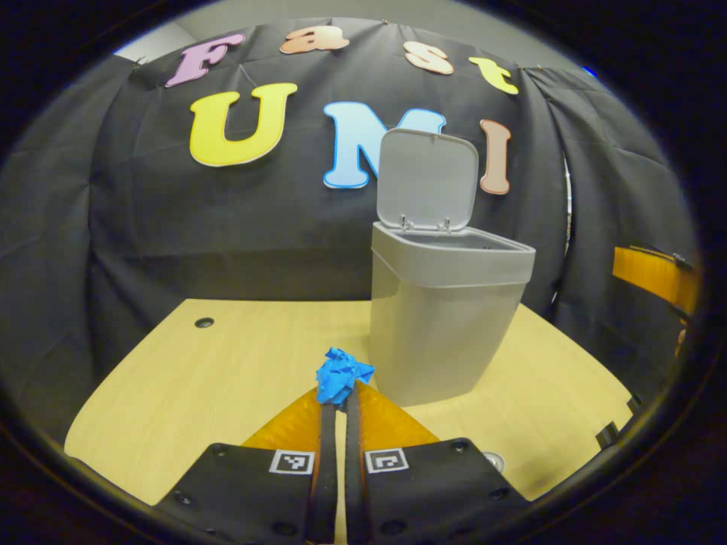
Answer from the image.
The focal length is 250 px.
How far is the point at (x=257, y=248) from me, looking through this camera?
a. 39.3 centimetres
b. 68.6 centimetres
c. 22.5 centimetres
b. 68.6 centimetres
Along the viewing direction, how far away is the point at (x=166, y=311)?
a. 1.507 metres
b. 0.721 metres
b. 0.721 metres
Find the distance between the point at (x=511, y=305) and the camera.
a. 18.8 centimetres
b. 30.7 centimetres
b. 30.7 centimetres
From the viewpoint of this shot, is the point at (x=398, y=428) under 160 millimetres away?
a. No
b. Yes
b. Yes
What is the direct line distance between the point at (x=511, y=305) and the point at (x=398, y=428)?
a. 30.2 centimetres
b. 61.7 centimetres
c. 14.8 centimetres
a. 30.2 centimetres
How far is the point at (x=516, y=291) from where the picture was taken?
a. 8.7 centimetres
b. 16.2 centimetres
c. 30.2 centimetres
c. 30.2 centimetres
